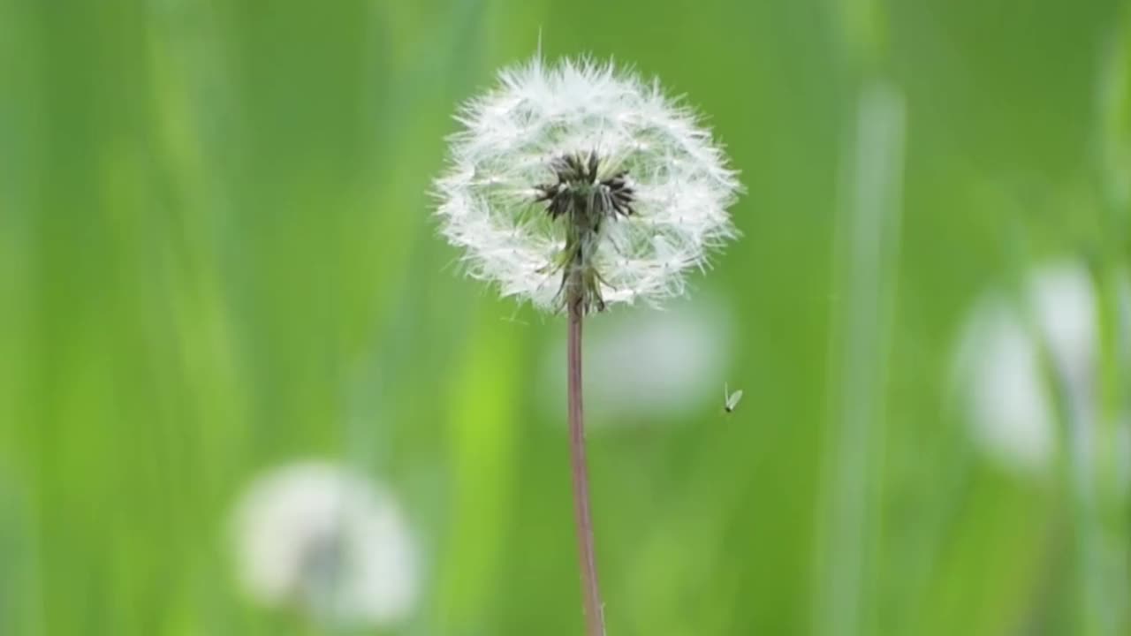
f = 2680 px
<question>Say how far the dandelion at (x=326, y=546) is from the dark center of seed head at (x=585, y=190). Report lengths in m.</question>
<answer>0.274 m.</answer>
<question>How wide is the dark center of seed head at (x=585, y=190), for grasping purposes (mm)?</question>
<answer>14 mm.</answer>
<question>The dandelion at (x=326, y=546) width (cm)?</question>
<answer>4.6 cm.</answer>
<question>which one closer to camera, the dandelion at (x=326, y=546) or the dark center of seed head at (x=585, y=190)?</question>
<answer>The dark center of seed head.</answer>
